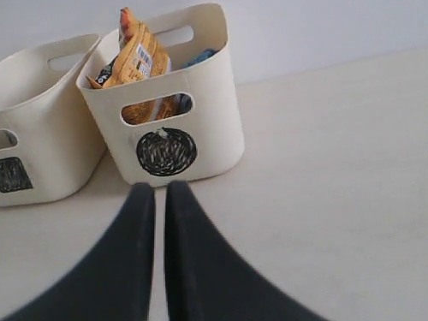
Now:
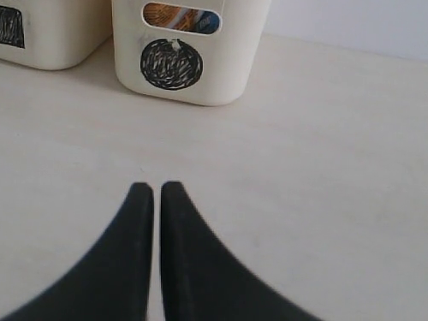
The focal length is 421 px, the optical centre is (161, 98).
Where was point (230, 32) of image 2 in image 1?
[205, 103]
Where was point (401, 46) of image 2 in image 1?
[376, 46]
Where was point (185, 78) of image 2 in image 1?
[184, 158]
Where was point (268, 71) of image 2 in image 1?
[262, 118]
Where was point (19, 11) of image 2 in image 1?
[17, 158]
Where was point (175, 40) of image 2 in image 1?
[161, 129]
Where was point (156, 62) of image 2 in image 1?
[152, 155]
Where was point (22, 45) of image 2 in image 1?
[31, 186]
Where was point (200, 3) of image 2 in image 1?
[167, 90]
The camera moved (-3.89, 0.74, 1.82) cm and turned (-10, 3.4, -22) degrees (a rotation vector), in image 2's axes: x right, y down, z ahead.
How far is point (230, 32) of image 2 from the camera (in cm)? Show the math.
Match in image 1: (205, 103)
Lens distortion: small
With the camera's turn undone = (205, 103) rotated by (10, -3.4, 22) degrees = (190, 42)
Shift in x = 190 - 230 = -40 px
Pixels from centre = 190 - 161 = 29 px
Depth = (focal length · move right - pixels from centre · move ahead) / shift = (421 · (-3.89) - 29 · 1.82) / (-40) = (-1637.69 - 52.78) / (-40) = -1690.47 / (-40) = 42.3 cm
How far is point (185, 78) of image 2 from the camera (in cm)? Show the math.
Match in image 1: (184, 158)
Lens distortion: small
With the camera's turn undone = (184, 158) rotated by (10, -3.4, 22) degrees = (149, 85)
Shift in x = 149 - 185 = -36 px
Pixels from centre = 149 - 161 = -12 px
Depth = (focal length · move right - pixels from centre · move ahead) / shift = (421 · (-3.89) - (-12) · 1.82) / (-36) = (-1637.69 - (-21.84)) / (-36) = -1615.85 / (-36) = 44.9 cm
